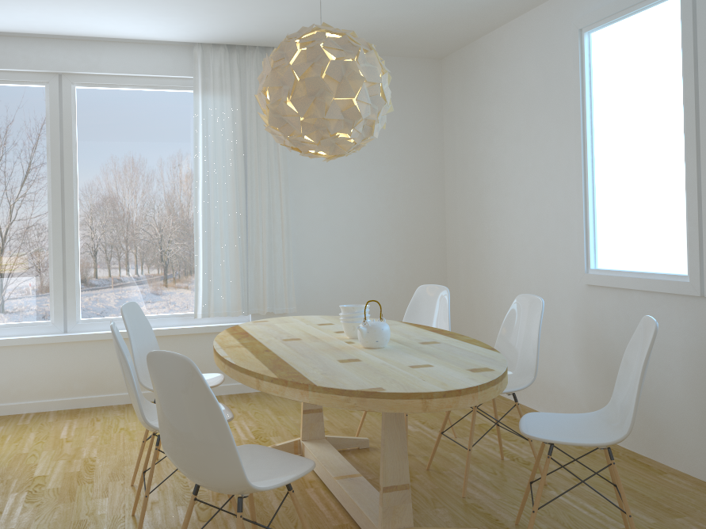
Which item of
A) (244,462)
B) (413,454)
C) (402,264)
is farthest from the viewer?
(402,264)

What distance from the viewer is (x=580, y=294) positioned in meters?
4.31

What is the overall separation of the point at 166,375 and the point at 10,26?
3657 mm

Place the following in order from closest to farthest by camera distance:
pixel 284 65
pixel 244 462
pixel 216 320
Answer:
pixel 244 462
pixel 284 65
pixel 216 320

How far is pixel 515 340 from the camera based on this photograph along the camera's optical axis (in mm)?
3689

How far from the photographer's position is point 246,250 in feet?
17.7

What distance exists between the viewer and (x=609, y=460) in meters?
2.86

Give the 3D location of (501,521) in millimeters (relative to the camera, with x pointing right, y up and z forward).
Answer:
(632, -1090, 3058)

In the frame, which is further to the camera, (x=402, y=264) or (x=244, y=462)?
(x=402, y=264)

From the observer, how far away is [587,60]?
4.11 meters

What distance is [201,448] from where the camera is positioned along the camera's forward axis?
215 centimetres

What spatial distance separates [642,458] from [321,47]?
8.91ft

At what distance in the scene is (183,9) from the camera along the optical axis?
4411mm

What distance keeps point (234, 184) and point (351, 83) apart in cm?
250

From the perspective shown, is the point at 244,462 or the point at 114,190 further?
the point at 114,190

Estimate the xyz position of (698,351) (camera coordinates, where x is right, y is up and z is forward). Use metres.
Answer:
(1.67, -0.42, 3.46)

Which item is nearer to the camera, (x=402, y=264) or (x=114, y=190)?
(x=114, y=190)

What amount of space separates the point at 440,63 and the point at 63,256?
11.2 ft

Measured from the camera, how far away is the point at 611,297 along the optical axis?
404cm

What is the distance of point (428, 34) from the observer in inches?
203

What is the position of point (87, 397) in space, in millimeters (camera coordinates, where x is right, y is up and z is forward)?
(-1944, -970, 5164)

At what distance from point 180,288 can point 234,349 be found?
94.5 inches

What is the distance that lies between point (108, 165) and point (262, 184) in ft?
3.83
